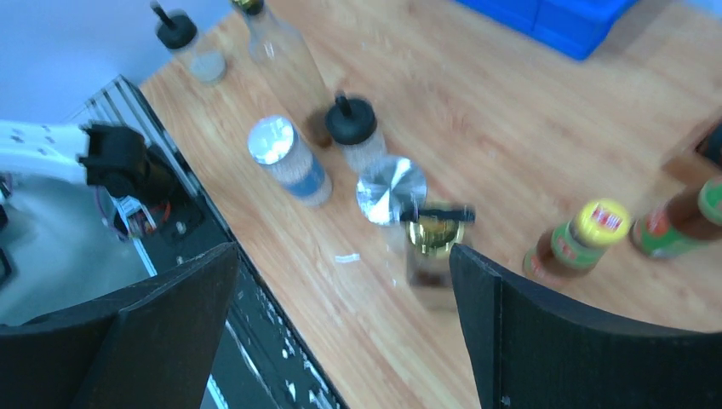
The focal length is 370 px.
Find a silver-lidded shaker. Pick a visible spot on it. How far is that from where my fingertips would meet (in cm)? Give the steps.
Where the fingertips would meet: at (343, 250), depth ≈ 14.9 cm
Silver-lidded shaker: at (279, 149), depth ≈ 40.2 cm
Forward = object depth − fingertip depth = 40.2 − 14.9 = 25.3 cm
Right of the fingertips ≈ -8.0 cm
Down from the fingertips ≈ -7.8 cm
Straight-line distance = √(forward² + right² + down²) = √(25.3² + (-8.0)² + (-7.8)²) = 27.7 cm
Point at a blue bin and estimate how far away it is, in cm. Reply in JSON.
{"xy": [570, 25], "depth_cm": 48.3}
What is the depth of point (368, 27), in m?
0.63
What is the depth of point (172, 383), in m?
0.10
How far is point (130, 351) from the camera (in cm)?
7.9
